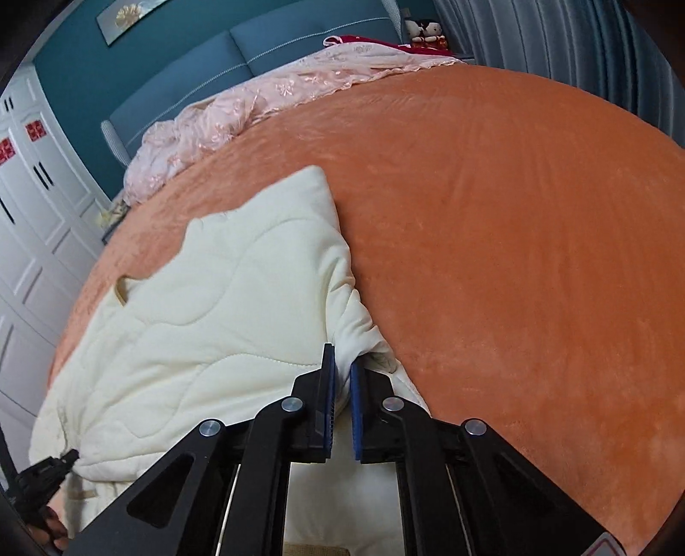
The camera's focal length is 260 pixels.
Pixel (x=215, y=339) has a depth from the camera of 16.9 cm.
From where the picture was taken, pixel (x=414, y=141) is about 31.5 cm away.
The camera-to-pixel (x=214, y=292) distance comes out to 20.0 cm.
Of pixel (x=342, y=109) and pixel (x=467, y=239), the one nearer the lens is pixel (x=467, y=239).
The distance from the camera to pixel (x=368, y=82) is 81.7 cm.
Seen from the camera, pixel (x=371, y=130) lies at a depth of 39.2 cm.
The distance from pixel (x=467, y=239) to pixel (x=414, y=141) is 21.3 cm.
